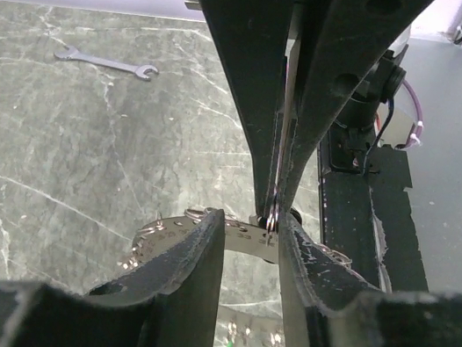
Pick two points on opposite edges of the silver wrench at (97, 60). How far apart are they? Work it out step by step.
Actual size ≈ 16.5 cm
Opposite edges: (60, 51), (155, 74)
Size in pixels = √((155 − 60)² + (74 − 51)²) = 98 px
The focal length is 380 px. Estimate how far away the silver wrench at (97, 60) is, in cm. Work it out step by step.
Distance = focal length × actual size / size in pixels = 380 × 16.5 / 98 = 64.0 cm
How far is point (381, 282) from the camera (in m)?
0.42
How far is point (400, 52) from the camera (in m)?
0.45
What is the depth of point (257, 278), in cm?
41.8
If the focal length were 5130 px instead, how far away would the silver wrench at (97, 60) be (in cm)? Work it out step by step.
Distance = focal length × actual size / size in pixels = 5130 × 16.5 / 98 = 863.7 cm
